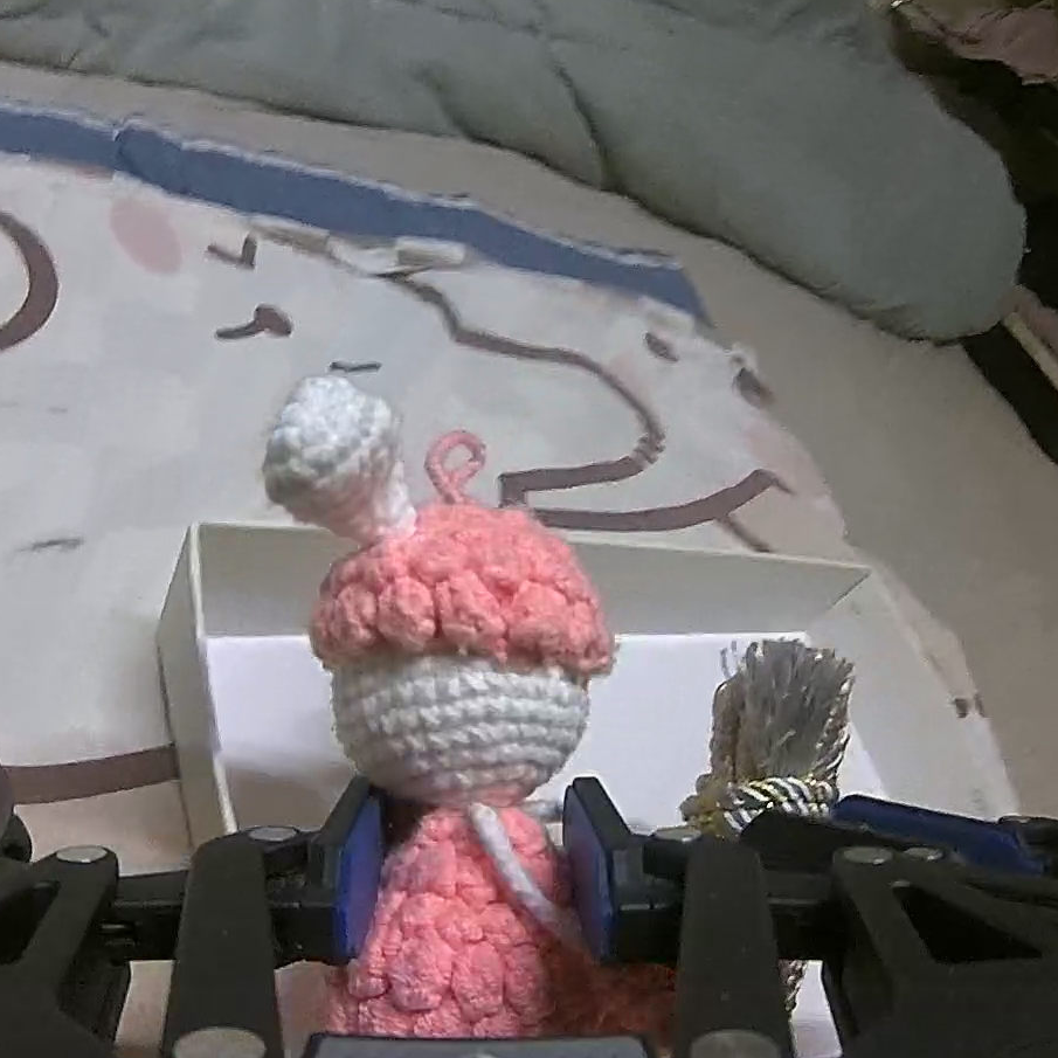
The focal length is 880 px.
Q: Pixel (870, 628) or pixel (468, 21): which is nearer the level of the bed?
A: Pixel (870, 628) is lower.
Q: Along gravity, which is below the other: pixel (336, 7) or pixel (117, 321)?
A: Pixel (117, 321) is lower.
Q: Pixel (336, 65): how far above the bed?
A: Its height is 1.8 centimetres.
